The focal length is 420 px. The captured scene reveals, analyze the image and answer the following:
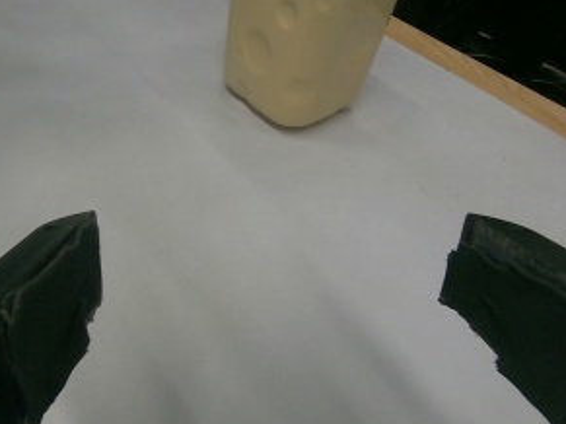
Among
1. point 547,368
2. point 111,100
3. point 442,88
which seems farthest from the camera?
point 442,88

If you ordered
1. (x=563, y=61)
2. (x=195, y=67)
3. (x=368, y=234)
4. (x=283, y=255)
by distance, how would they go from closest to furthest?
1. (x=283, y=255)
2. (x=368, y=234)
3. (x=195, y=67)
4. (x=563, y=61)

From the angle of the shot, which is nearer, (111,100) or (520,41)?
(111,100)

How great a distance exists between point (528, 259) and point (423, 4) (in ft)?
5.808

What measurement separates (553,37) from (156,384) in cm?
178.1

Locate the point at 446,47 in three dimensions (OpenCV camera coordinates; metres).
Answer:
(0.178, -0.181, 0.488)

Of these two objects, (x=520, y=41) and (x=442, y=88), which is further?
(x=520, y=41)

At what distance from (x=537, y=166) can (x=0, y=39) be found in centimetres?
41.3

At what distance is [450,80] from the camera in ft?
1.282

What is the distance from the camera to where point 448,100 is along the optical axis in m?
0.368

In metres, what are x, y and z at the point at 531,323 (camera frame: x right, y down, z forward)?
(0.043, 0.019, 0.079)

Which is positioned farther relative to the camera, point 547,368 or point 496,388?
point 496,388

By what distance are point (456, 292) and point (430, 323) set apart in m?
0.130

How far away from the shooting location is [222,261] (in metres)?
0.213

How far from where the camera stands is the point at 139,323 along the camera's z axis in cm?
18.1

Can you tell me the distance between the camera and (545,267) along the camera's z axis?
0.076m

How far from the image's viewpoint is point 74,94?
27.7cm

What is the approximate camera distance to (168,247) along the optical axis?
0.211 metres

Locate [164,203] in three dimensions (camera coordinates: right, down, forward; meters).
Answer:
(-0.066, -0.005, 0.230)

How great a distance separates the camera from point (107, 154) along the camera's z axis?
24.5 centimetres

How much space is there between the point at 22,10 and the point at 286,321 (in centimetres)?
34.4

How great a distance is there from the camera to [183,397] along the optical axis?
6.53 inches

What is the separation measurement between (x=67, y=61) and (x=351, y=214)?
0.773 feet
